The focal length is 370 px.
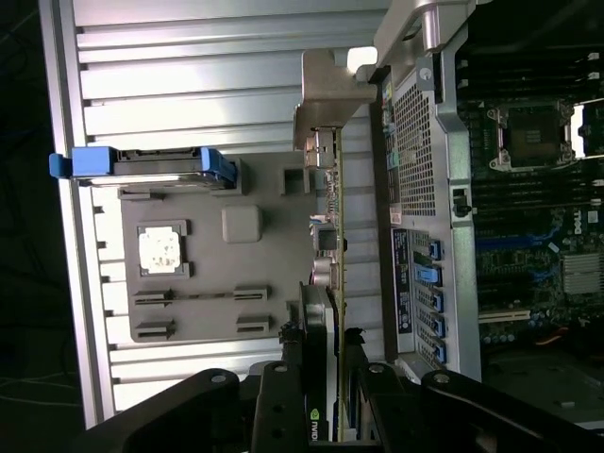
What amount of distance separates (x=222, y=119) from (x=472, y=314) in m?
0.321

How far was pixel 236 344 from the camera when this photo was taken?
17.11 inches

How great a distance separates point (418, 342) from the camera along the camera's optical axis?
1.350 ft

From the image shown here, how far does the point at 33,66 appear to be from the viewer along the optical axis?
125.1 centimetres

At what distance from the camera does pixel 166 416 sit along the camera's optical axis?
0.083 m

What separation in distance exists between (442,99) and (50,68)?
1.376ft

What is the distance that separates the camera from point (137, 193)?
0.375 metres

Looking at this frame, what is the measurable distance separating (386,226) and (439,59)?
7.33 inches

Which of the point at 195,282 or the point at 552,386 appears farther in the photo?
the point at 195,282

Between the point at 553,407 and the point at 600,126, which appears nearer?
the point at 553,407

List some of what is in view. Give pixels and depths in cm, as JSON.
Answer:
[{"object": "silver end bracket", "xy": [322, 114], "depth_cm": 13.3}]

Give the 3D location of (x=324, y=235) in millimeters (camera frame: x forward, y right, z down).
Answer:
(152, 9, 2)

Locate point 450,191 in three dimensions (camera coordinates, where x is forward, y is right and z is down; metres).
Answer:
(0.261, 0.105, -0.028)

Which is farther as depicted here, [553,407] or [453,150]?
[553,407]

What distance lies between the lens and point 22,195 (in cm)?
128.2

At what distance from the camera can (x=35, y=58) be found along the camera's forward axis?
1249mm

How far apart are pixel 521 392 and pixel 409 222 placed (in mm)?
181

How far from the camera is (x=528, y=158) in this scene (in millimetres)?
410
